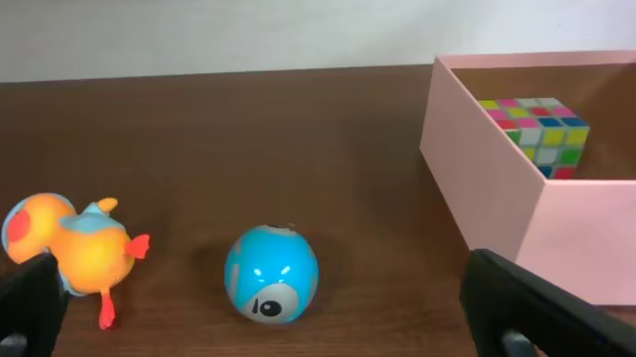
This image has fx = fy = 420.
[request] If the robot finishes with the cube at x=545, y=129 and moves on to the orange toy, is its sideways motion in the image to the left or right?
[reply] left
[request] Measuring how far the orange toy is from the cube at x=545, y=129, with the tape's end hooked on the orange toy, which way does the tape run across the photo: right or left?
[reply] right
